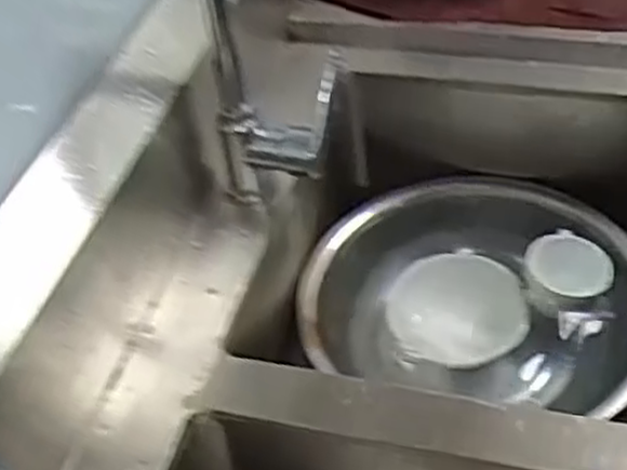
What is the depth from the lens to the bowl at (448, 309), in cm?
89.6
